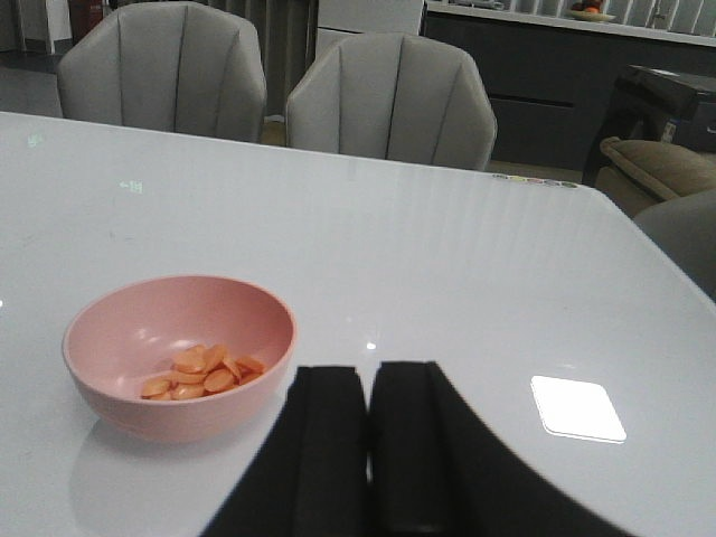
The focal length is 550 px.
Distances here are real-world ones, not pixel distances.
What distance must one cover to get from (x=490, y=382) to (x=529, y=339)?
8.0 centimetres

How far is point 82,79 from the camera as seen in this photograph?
1.265 meters

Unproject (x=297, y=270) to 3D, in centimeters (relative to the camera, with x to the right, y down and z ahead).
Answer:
(-5.7, 1.4, 54.1)

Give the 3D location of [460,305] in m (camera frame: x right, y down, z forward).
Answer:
(0.099, 0.047, 0.516)

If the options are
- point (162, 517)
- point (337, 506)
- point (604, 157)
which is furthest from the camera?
point (604, 157)

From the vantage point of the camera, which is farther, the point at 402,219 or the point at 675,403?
the point at 402,219

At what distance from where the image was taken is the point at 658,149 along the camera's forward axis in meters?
1.490

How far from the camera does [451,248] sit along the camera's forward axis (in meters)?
0.628

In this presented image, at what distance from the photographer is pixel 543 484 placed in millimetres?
77

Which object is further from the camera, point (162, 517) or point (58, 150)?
point (58, 150)

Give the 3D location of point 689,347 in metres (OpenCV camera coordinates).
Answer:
(0.302, 0.083, 0.501)

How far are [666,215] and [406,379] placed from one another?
0.762m

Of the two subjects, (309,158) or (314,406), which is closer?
(314,406)

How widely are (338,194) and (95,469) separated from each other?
0.494 metres

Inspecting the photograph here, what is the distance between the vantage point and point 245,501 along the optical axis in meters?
0.076

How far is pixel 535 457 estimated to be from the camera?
0.356 meters

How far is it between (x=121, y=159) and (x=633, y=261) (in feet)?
2.222

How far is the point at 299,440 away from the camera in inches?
3.62

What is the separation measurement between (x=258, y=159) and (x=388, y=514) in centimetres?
79.5

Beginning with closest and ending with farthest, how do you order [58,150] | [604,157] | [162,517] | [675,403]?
1. [162,517]
2. [675,403]
3. [58,150]
4. [604,157]

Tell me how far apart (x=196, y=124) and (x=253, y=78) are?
0.207m

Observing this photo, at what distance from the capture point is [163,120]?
4.513ft

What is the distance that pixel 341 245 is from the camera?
601 millimetres
